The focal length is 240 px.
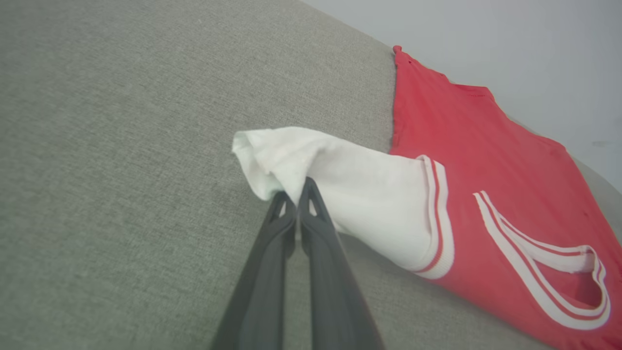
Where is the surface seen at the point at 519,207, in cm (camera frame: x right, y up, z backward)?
(21.8, -4.2, -23.8)

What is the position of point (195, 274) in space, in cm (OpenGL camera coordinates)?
(-5.9, -5.6, -12.1)

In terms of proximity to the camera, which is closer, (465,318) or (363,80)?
(465,318)

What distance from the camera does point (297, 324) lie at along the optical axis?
122 millimetres

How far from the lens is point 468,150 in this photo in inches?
10.23

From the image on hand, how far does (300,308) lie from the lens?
0.128 meters

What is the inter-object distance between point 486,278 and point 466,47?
582mm

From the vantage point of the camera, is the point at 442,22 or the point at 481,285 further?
the point at 442,22

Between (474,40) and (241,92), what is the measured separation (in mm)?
593

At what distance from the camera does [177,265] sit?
120 mm

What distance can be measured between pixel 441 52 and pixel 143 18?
0.617 m

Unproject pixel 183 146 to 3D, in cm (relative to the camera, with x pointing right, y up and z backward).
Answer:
(-8.0, 1.3, -14.9)

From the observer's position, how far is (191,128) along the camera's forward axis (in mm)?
157

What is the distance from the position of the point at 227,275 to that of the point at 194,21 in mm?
231

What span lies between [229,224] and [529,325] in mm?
225

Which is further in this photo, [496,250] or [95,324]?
[496,250]

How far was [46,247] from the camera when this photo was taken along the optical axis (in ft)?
0.346

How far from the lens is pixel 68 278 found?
10.3 centimetres

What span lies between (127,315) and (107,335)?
10mm

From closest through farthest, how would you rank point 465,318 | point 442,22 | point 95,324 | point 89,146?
point 95,324, point 89,146, point 465,318, point 442,22

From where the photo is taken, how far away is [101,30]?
0.178 meters

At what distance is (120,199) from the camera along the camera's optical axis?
0.410 ft

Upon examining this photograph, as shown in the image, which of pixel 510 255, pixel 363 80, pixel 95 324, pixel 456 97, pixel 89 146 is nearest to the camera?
pixel 95 324
